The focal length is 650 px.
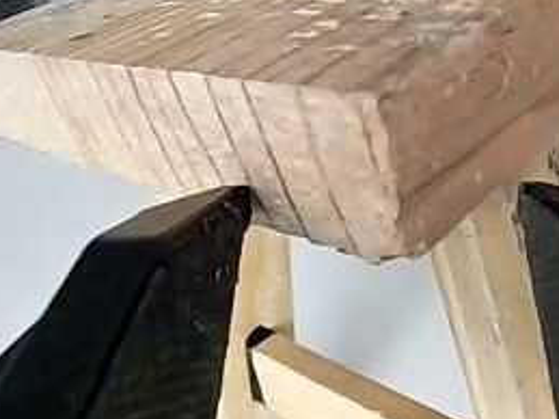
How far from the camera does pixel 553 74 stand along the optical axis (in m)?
0.106

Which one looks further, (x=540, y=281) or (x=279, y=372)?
(x=279, y=372)

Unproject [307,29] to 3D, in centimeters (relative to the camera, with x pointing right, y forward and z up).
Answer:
(0.5, 11.0, 3.1)

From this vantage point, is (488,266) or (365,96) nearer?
(365,96)

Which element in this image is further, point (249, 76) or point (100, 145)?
point (100, 145)

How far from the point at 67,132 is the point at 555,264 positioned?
106 millimetres

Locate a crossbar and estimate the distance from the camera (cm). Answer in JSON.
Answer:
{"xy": [376, 407], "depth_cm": 17.9}

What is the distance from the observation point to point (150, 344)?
69 mm

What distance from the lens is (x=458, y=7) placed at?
0.100 metres

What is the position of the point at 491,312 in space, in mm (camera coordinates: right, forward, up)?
(42, 127, -20)

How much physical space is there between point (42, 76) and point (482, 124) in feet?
0.312

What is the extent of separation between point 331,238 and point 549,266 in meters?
0.032

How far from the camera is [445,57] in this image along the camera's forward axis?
8.7cm

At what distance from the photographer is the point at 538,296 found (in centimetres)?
8.8

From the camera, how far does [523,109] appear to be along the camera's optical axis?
10.2cm

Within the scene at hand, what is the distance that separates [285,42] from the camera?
0.107 metres

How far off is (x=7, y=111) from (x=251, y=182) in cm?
8.5

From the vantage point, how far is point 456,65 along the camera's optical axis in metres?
0.088
